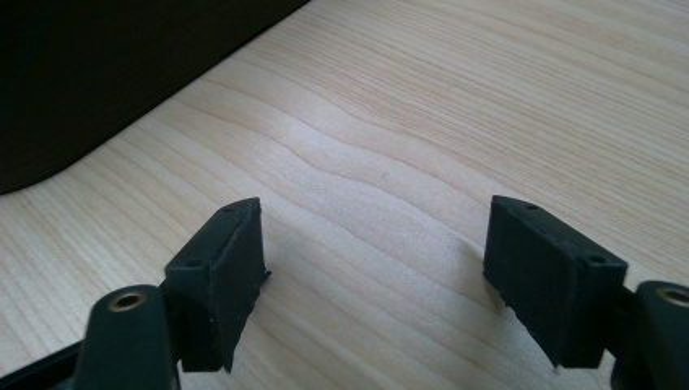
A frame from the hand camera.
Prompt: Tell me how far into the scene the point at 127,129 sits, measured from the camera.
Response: 133 mm

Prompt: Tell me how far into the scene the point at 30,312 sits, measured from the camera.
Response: 99 mm

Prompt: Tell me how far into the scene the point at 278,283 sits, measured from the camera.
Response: 103 mm

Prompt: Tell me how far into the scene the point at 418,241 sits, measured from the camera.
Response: 110 mm

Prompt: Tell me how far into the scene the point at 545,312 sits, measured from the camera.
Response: 69 mm

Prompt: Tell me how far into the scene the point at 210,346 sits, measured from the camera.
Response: 63 mm

